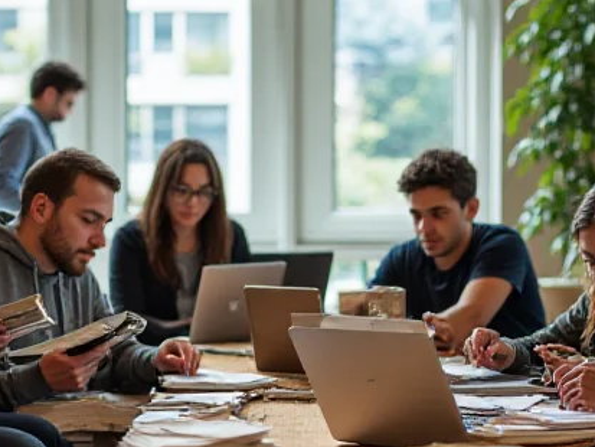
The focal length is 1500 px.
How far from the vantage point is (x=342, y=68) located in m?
7.22

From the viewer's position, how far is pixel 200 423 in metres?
2.35

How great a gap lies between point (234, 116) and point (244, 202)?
419mm

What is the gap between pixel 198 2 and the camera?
23.5 feet

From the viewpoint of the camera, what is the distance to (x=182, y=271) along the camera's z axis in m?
4.72

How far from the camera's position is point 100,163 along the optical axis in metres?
3.87

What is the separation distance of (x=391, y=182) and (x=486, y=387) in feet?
13.2

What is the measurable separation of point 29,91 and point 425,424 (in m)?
4.66

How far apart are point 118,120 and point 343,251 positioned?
1.24 m

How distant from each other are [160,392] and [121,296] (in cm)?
135

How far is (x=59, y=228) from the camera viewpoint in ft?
12.4

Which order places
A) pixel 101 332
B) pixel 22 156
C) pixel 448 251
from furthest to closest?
pixel 22 156 > pixel 448 251 > pixel 101 332

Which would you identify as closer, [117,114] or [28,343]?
[28,343]

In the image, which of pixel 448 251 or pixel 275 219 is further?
pixel 275 219

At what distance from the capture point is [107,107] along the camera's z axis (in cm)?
715

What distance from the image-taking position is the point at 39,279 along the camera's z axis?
12.6 ft

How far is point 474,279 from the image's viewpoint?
432cm

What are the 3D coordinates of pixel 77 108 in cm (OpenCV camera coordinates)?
(-104, -54, 710)

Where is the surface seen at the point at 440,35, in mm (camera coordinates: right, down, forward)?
(687, -906, 7234)

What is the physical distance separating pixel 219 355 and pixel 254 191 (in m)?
3.22

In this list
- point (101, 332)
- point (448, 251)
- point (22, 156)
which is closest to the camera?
point (101, 332)

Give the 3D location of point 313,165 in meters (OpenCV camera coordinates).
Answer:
(0.08, -0.28, 7.19)

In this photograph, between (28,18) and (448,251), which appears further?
(28,18)
